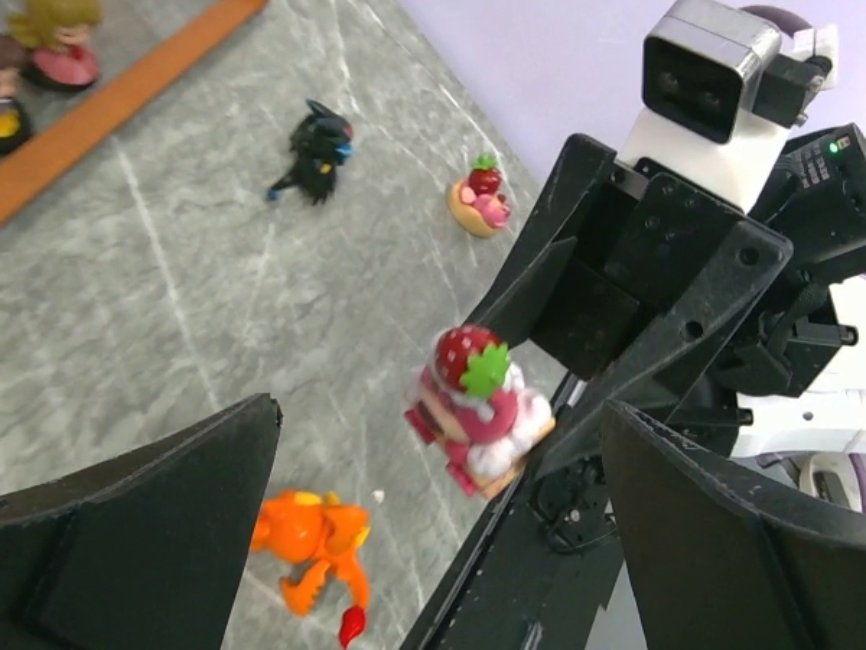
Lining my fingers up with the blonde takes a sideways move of twenty-two centimetres left.
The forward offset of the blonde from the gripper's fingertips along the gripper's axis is twenty-three centimetres.
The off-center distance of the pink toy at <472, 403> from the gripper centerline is one centimetre right.
